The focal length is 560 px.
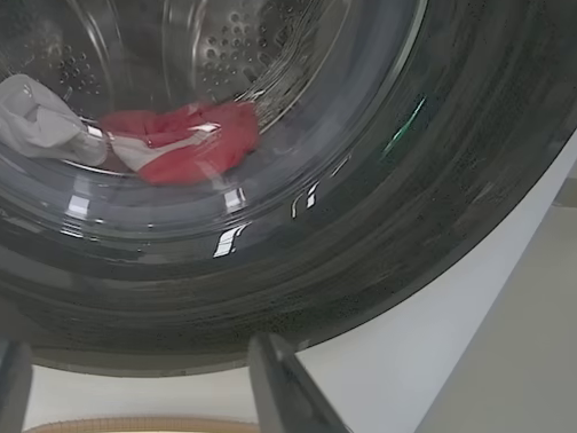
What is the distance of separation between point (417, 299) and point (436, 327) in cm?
3.4

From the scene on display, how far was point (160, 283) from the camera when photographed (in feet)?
1.263

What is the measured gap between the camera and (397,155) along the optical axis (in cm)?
39.2

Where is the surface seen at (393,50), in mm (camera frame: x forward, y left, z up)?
(379, -61, 100)

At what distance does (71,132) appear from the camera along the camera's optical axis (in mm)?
369

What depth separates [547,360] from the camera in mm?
997

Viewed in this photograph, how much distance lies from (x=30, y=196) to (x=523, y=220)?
0.340 metres

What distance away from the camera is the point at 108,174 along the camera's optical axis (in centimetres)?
38.8

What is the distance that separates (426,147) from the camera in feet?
1.275

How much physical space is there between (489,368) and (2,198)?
798 millimetres

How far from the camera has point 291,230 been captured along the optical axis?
0.400 metres

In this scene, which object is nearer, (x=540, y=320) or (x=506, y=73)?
(x=506, y=73)

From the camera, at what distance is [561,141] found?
37.1cm

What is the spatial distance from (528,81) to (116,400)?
36.6cm

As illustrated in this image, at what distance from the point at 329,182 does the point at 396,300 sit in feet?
0.309

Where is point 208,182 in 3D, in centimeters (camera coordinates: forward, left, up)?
(40.8, 5.7, 2.4)

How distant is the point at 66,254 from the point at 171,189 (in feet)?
0.289

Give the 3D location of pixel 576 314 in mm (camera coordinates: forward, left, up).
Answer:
(1166, -535, -191)

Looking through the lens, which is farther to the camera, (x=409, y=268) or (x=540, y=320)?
(x=540, y=320)

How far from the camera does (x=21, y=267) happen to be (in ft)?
1.162
